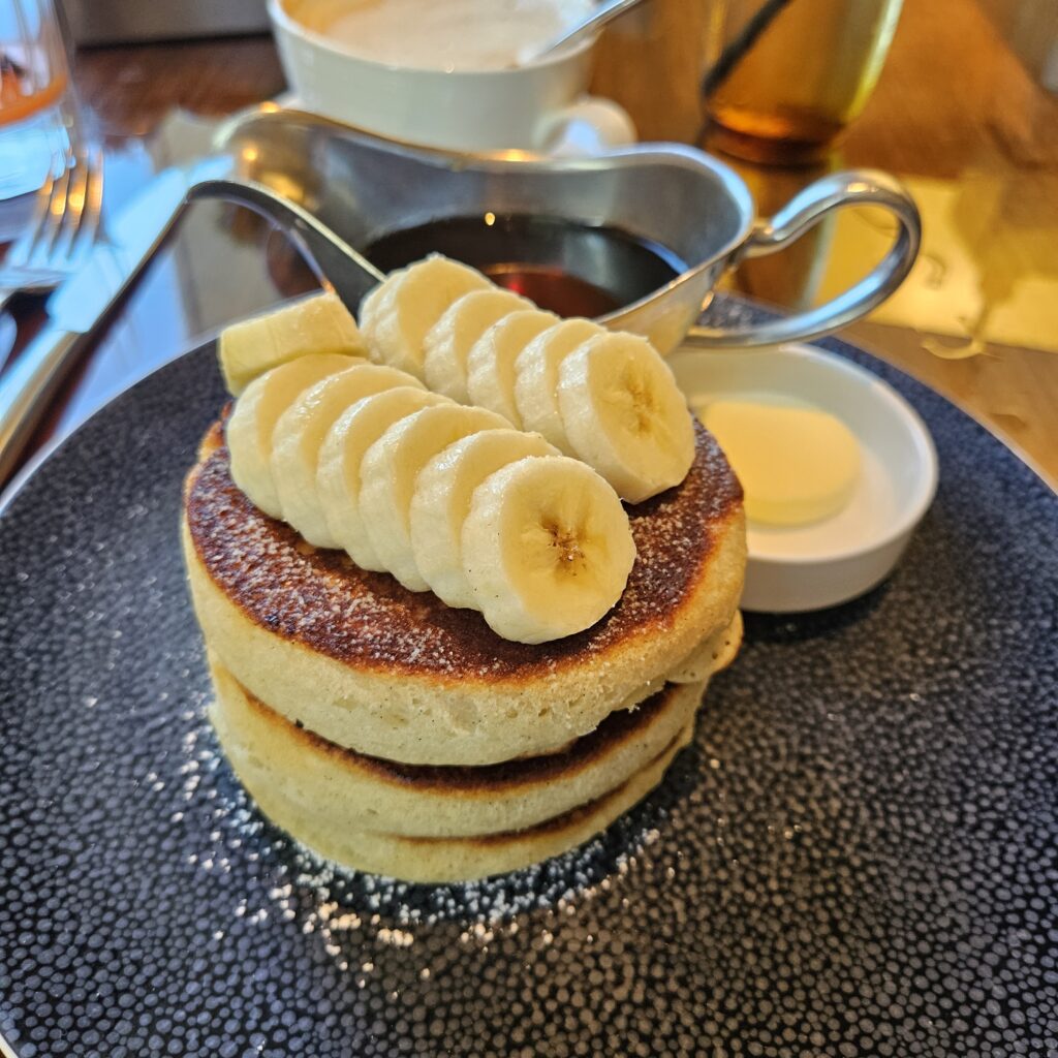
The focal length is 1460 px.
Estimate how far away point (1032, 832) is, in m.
0.290
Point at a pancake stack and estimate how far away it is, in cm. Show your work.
Location: (457, 574)
Endpoints: (432, 257), (483, 875)
Span in the image = √((483 - 432)² + (875 - 257)²) = 620 px
Physical span ≈ 11.7 cm
Depth = focal length × physical span / span in the image = 1460 × 11.7 / 620 = 27.6 cm
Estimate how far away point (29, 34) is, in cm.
49.2
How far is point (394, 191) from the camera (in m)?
0.383
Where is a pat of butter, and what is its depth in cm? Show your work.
Location: (785, 459)
Endpoints: (703, 406), (848, 497)
Span in the image = √((848 - 703)² + (497 - 406)²) = 171 px
Physical span ≈ 4.2 cm
Depth = focal length × physical span / span in the image = 1460 × 4.2 / 171 = 35.9 cm
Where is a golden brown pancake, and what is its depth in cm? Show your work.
Location: (437, 648)
Endpoints: (205, 630), (734, 618)
Span in the image = √((734 - 205)² + (630 - 618)²) = 529 px
Physical span ≈ 9.7 cm
Depth = focal length × physical span / span in the image = 1460 × 9.7 / 529 = 26.8 cm
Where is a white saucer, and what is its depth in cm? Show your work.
Location: (874, 497)
Endpoints: (787, 347), (864, 590)
Span in the image = √((864 - 787)² + (590 - 347)²) = 255 px
Physical span ≈ 6.2 cm
Depth = focal length × physical span / span in the image = 1460 × 6.2 / 255 = 35.5 cm
